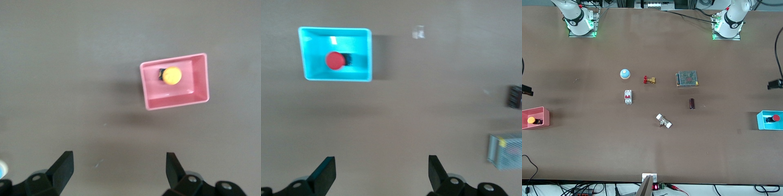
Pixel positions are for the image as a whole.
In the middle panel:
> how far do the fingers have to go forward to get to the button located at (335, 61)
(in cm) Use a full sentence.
The along-axis distance from the fingertips to the button located at (335, 61) works out to 17.7 centimetres.
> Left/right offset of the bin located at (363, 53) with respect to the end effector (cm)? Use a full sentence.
The arm's lateral step to align the jaws with the bin located at (363, 53) is 6.4 centimetres to the left.
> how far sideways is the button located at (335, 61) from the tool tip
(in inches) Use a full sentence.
The off-center distance of the button located at (335, 61) from the gripper centerline is 4.3 inches to the left.
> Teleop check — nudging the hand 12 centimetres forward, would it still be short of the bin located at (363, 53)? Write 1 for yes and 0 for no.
1
